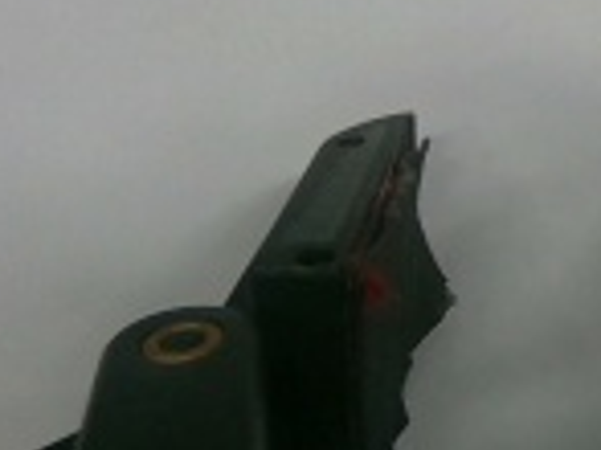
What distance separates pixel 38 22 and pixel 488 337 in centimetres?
8.1

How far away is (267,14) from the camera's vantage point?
0.435ft

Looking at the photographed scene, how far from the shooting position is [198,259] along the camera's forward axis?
117 mm

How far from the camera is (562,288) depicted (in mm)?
105

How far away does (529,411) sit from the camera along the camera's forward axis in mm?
100

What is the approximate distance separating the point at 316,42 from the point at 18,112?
4.1cm

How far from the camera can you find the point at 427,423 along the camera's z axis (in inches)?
4.01

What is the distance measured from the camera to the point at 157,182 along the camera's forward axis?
12.3cm

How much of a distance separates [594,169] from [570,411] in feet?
0.105

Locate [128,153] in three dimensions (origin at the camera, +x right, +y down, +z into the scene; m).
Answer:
(-0.022, -0.010, 0.126)

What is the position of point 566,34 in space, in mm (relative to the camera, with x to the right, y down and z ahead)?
(38, -27, 122)

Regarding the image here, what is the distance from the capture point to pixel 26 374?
0.114 m

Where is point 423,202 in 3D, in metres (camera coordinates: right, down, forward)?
(0.016, -0.003, 0.114)

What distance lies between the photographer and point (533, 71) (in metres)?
0.120

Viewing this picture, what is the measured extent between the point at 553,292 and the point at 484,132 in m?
0.025

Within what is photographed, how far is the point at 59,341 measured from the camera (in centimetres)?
11.5

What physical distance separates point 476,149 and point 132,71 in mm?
50

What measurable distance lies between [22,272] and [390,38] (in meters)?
0.056
